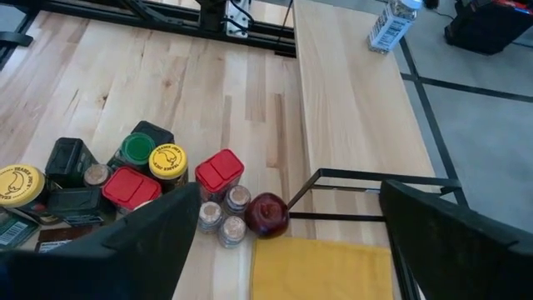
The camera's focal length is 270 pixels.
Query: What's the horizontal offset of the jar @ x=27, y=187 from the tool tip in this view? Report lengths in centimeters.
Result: 29.4 centimeters to the left
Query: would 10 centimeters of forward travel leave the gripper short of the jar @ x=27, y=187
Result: Yes
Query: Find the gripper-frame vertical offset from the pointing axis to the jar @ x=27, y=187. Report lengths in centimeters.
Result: 9.9 centimeters down
